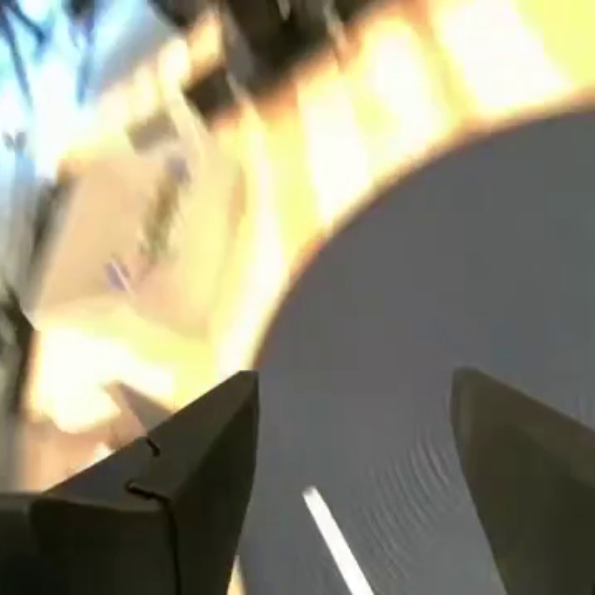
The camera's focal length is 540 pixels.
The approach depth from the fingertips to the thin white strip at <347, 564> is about 0.117 m.
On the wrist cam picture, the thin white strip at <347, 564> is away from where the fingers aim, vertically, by 0.165 m down.
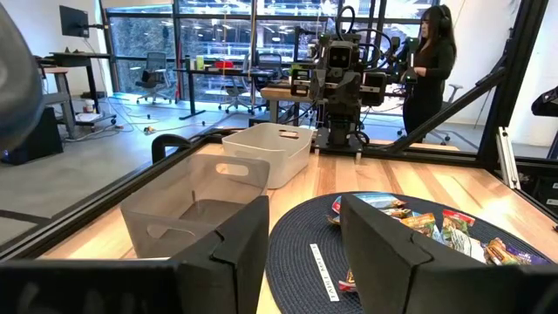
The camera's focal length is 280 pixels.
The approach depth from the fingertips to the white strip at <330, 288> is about 0.155 m.
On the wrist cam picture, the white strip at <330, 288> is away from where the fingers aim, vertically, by 0.191 m down.
